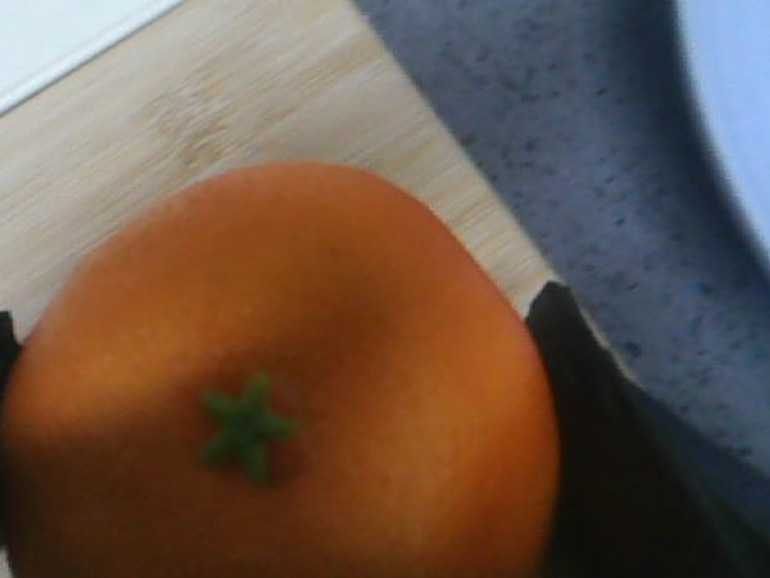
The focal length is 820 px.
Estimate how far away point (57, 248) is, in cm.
16.5
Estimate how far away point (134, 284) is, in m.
0.092
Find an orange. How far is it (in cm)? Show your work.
Position in the image: (288, 306)
Endpoints: (5, 401), (550, 401)
Size in the image = 550 - 5 = 545 px
True size ~ 6.3 cm
Depth = focal length * true size / size in the image = 820 * 6.3 / 545 = 9.5 cm
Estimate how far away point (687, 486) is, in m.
0.076
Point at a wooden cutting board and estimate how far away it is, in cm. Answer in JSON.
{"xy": [266, 69], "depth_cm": 17.2}
